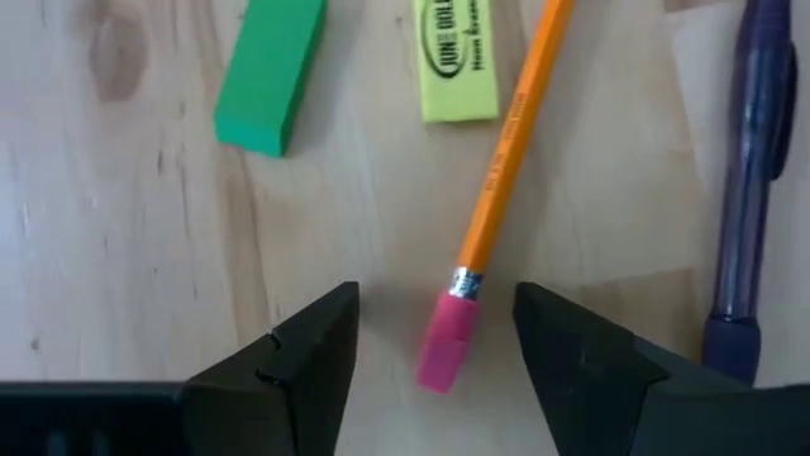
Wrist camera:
the pink eraser near (x=451, y=327) max extent: 2.5 centimeters.
the pink eraser near (x=451, y=327) - width: 1.1 centimeters.
the pink eraser near (x=451, y=327) range from camera: 10.3 centimeters.
